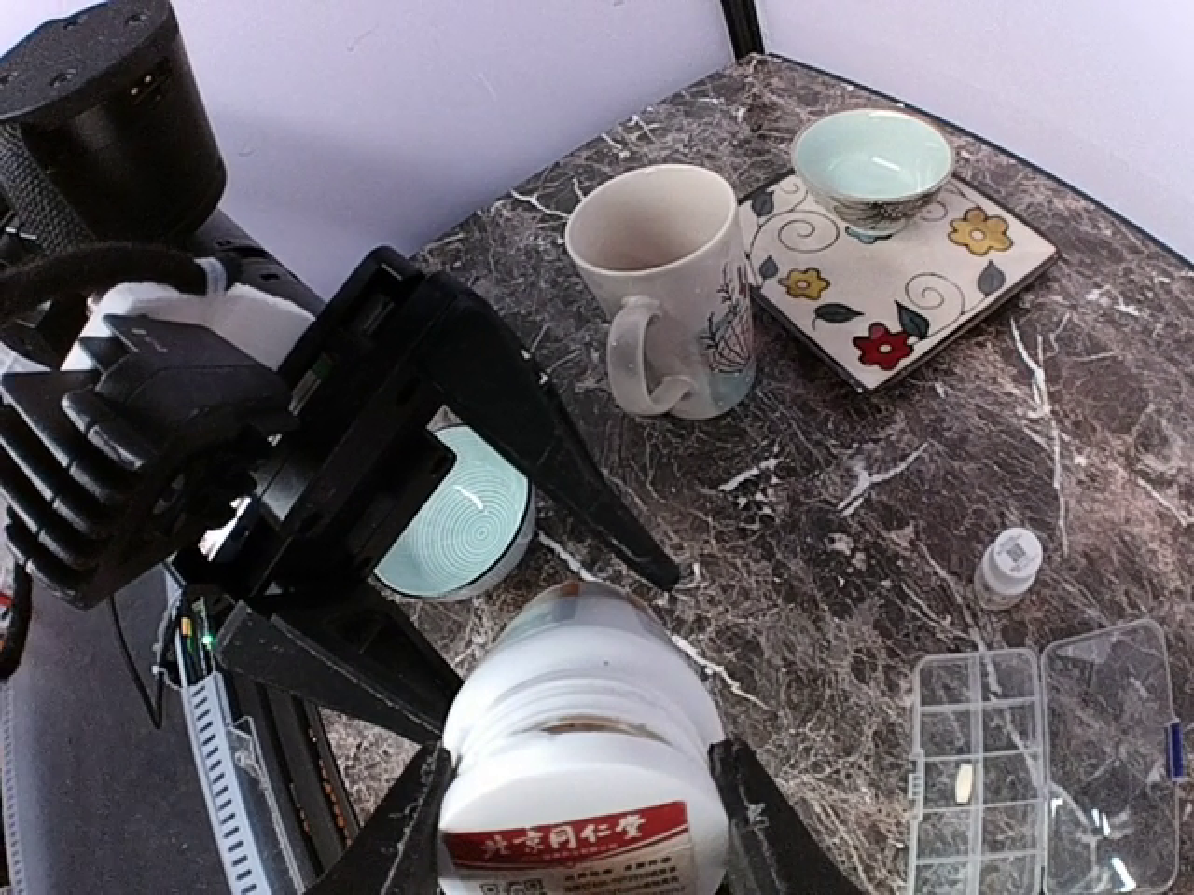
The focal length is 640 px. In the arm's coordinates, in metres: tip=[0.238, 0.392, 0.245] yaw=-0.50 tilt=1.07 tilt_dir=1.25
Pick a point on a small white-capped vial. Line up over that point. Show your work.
Small white-capped vial: pixel (1010, 564)
Where the gripper would land: (582, 773)
Error right in the image ~ 0.147 m
Error up in the image ~ 0.084 m
Image right, in the arm's axes = (cos(yaw), sin(yaw)) = (cos(-0.50), sin(-0.50)) = (0.878, -0.479)
Image up, in the arm's axes = (-sin(yaw), cos(yaw)) = (0.479, 0.878)
Move = error right * image right + error up * image up = 0.147 * (0.878, -0.479) + 0.084 * (0.479, 0.878) = (0.169, 0.003) m
New position = tip + move = (0.238, 0.392) + (0.169, 0.003) = (0.407, 0.395) m
Length of the move = sqrt(0.169**2 + 0.003**2) = 0.169 m
Lined up before the move (within 0.02 m)? 0.169 >= 0.02, so no
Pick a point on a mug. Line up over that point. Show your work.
Mug: pixel (663, 280)
Where the gripper would land: (582, 773)
Error right in the image ~ 0.009 m
Error up in the image ~ 0.220 m
Image right, in the arm's axes = (cos(yaw), sin(yaw)) = (cos(-0.50), sin(-0.50)) = (0.878, -0.479)
Image up, in the arm's axes = (-sin(yaw), cos(yaw)) = (0.479, 0.878)
Move = error right * image right + error up * image up = 0.009 * (0.878, -0.479) + 0.220 * (0.479, 0.878) = (0.113, 0.189) m
New position = tip + move = (0.238, 0.392) + (0.113, 0.189) = (0.351, 0.581) m
Length of the move = sqrt(0.113**2 + 0.189**2) = 0.220 m
Lined up before the move (within 0.02 m)? 0.220 >= 0.02, so no
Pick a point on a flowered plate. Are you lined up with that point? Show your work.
Flowered plate: pixel (933, 280)
Where the gripper would land: (582, 773)
Error right in the image ~ 0.185 m
Error up in the image ~ 0.302 m
Image right, in the arm's axes = (cos(yaw), sin(yaw)) = (cos(-0.50), sin(-0.50)) = (0.878, -0.479)
Image up, in the arm's axes = (-sin(yaw), cos(yaw)) = (0.479, 0.878)
Move = error right * image right + error up * image up = 0.185 * (0.878, -0.479) + 0.302 * (0.479, 0.878) = (0.307, 0.177) m
New position = tip + move = (0.238, 0.392) + (0.307, 0.177) = (0.545, 0.569) m
Length of the move = sqrt(0.307**2 + 0.177**2) = 0.354 m
Lined up (within 0.02 m)? 0.354 >= 0.02, so no
